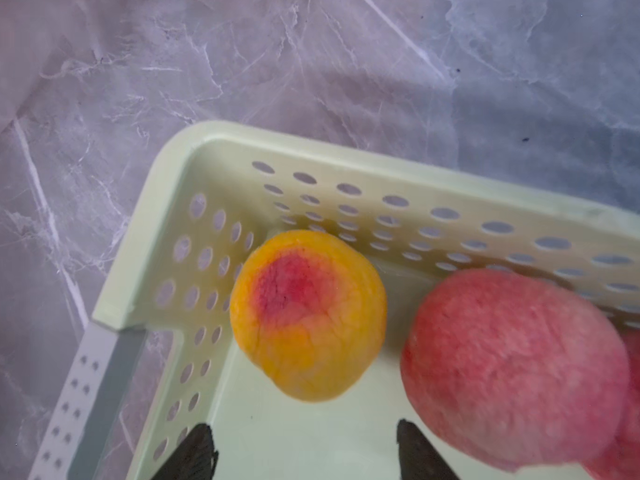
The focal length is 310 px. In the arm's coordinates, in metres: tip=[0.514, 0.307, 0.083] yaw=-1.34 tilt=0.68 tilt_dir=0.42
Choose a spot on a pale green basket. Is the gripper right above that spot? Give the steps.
Pale green basket: pixel (306, 479)
Going straight down, the gripper lands at: (324, 399)
Offset right in the picture ≈ -0.009 m
Offset up in the picture ≈ -0.034 m
Picture right, in the arm's axes = (cos(yaw), sin(yaw)) = (cos(-1.34), sin(-1.34)) = (0.229, -0.973)
Picture up, in the arm's axes = (-sin(yaw), cos(yaw)) = (0.973, 0.229)
Move = offset right · picture right + offset up · picture up = -0.009 · (0.229, -0.973) + (-0.034) · (0.973, 0.229) = (-0.035, 0.001) m
Goal = tip + move = (0.514, 0.307) + (-0.035, 0.001) = (0.479, 0.308) m
Length of the move = √((-0.035)² + 0.001²) = 0.035 m
Lined up (within 0.02 m)? 0.035 ≥ 0.02, so no
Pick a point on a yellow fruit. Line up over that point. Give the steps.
Yellow fruit: pixel (309, 292)
Going straight down, the gripper lands at: (324, 399)
Offset right in the picture ≈ 0.000 m
Offset up in the picture ≈ 0.043 m
Picture right, in the arm's axes = (cos(yaw), sin(yaw)) = (cos(-1.34), sin(-1.34)) = (0.229, -0.973)
Picture up, in the arm's axes = (-sin(yaw), cos(yaw)) = (0.973, 0.229)
Move = offset right · picture right + offset up · picture up = 0.000 · (0.229, -0.973) + 0.043 · (0.973, 0.229) = (0.042, 0.010) m
Goal = tip + move = (0.514, 0.307) + (0.042, 0.010) = (0.556, 0.317) m
Length of the move = √(0.042² + 0.010²) = 0.043 m
Already lined up (within 0.02 m)? 0.043 ≥ 0.02, so no
